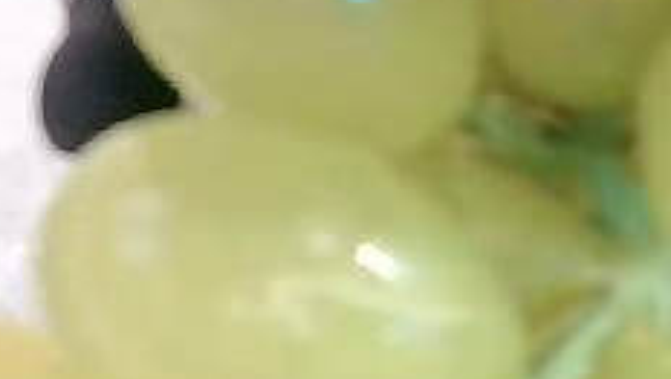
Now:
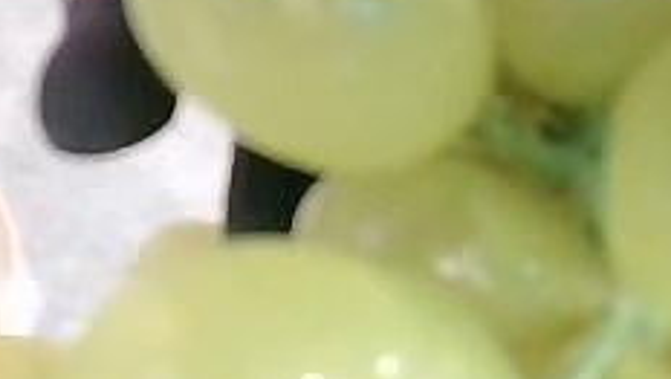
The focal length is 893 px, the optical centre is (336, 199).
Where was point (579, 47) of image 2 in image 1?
moved
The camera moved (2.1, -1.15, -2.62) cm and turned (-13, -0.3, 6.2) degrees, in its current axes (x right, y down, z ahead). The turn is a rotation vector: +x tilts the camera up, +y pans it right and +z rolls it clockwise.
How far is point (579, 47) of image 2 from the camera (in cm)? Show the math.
Same point in image 1: it moved, so can't triangulate
Estimated depth ~ 9.2 cm
